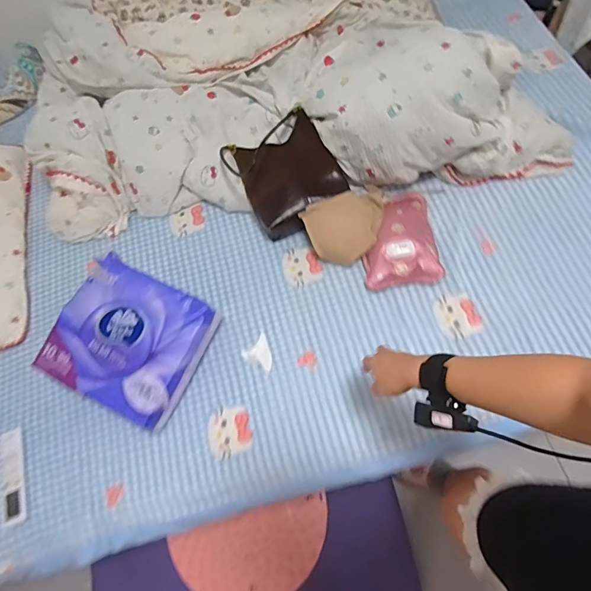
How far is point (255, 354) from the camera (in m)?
0.912
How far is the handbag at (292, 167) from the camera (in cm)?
101.3
